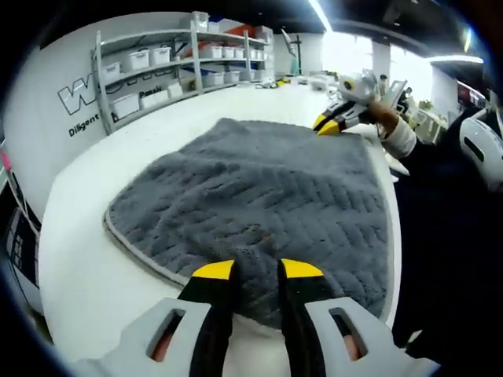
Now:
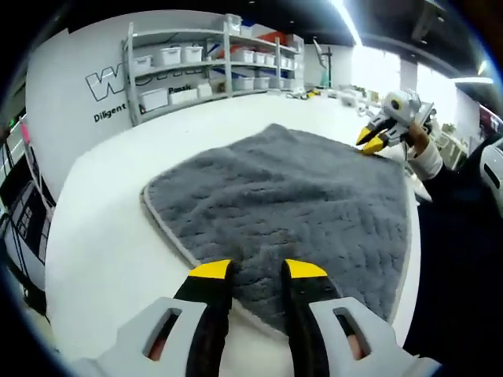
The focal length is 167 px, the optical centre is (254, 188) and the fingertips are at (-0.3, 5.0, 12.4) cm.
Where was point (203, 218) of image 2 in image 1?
[169, 230]
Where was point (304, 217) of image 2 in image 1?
[273, 208]
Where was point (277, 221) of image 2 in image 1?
[245, 216]
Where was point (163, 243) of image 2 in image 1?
[137, 266]
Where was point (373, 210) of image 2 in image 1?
[346, 187]
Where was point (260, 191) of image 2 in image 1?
[219, 187]
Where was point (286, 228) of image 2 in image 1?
[257, 223]
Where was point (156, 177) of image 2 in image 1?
[114, 198]
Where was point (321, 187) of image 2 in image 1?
[282, 173]
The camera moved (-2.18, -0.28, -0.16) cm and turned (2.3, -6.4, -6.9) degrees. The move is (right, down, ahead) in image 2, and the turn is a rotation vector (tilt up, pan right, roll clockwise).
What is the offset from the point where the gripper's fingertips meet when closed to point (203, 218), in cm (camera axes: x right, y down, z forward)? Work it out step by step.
Same point in image 1: (169, 230)
Lens distortion: too large to triangulate
Depth ≈ 16.6 cm
Right of the camera ≈ -5.3 cm
Down from the camera ≈ 3.2 cm
Offset = (right, down, depth) - fingertips = (-5.3, 3.2, 16.6) - (-0.3, 5.0, 12.4) = (-5.0, -1.8, 4.2) cm
Between the fingers? no
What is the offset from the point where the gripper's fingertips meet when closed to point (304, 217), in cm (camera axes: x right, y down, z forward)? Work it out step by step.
Same point in image 1: (273, 208)
Lens distortion: too large to triangulate
Depth ≈ 16.1 cm
Right of the camera ≈ 5.0 cm
Down from the camera ≈ 3.0 cm
Offset = (right, down, depth) - fingertips = (5.0, 3.0, 16.1) - (-0.3, 5.0, 12.4) = (5.3, -2.0, 3.7) cm
Between the fingers? no
